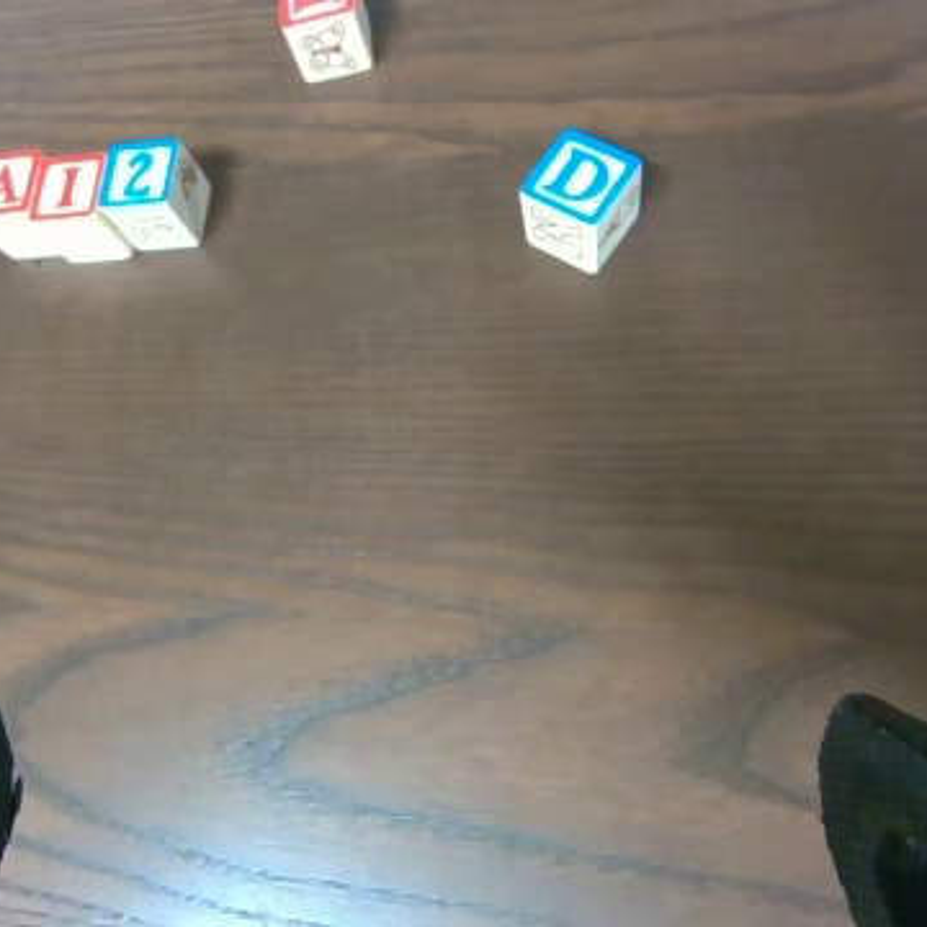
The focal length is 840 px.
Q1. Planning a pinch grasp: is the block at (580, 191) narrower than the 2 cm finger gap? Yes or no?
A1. no

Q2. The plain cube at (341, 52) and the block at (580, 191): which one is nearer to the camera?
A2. block

